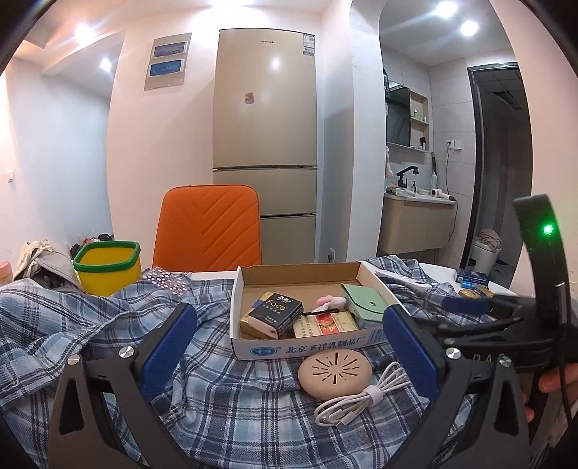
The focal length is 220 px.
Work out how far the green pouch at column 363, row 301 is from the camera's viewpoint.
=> Approx. 31.1 cm.
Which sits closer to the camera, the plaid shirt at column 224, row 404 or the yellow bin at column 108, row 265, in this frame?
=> The plaid shirt.
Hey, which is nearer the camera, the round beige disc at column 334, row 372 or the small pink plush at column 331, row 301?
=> The round beige disc.
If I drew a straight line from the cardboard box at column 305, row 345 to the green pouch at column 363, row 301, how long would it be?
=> Approx. 11.8 cm.
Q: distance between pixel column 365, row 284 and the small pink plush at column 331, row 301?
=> Approx. 12.3 cm.
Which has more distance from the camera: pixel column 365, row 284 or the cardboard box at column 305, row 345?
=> Pixel column 365, row 284.
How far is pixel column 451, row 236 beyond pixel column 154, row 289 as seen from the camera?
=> Approx. 136.4 cm.
